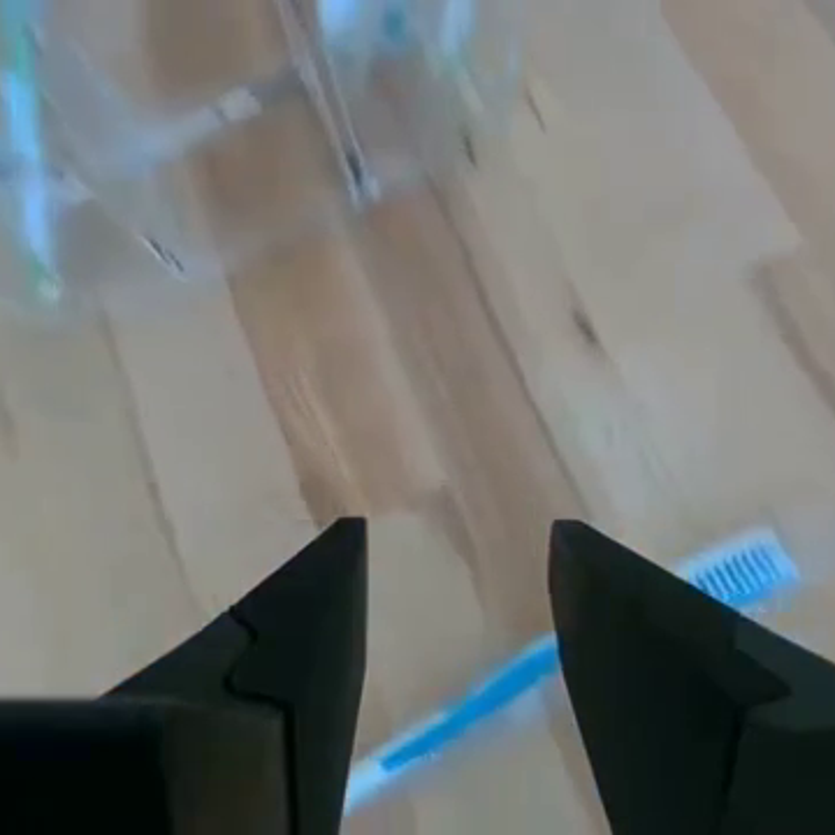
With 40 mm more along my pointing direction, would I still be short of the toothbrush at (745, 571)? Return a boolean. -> True
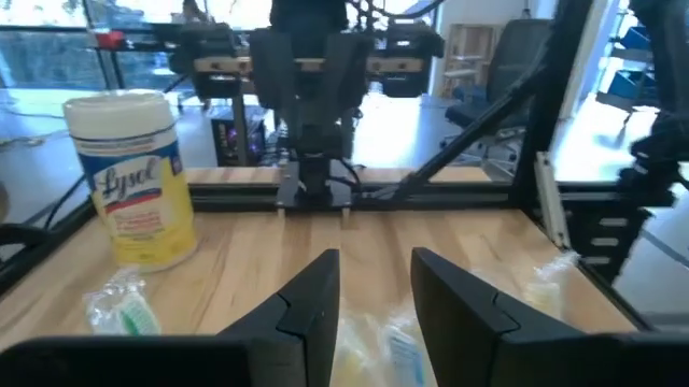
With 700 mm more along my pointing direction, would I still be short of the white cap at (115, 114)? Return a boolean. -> False
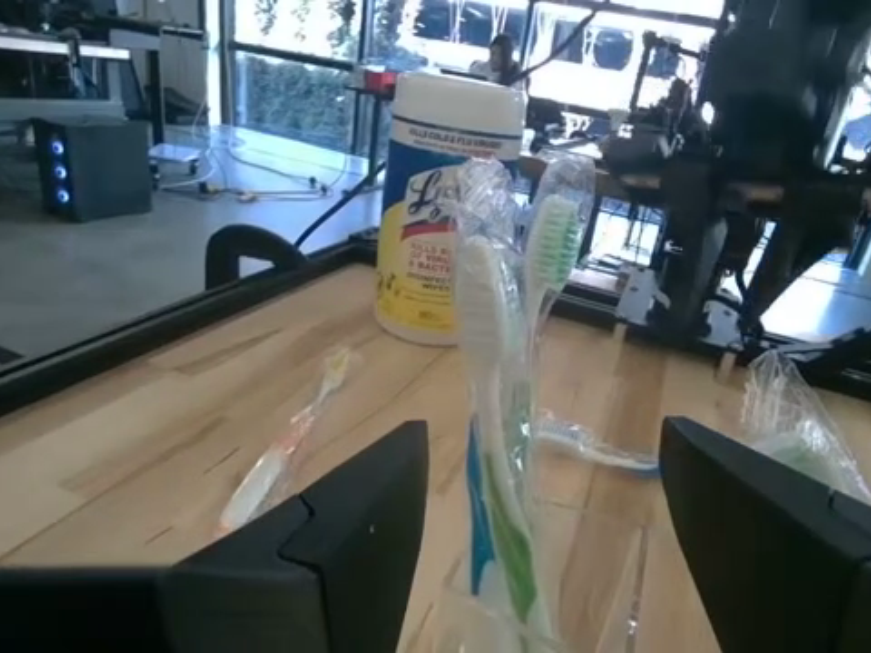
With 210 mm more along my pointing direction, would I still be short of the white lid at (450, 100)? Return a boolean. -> True
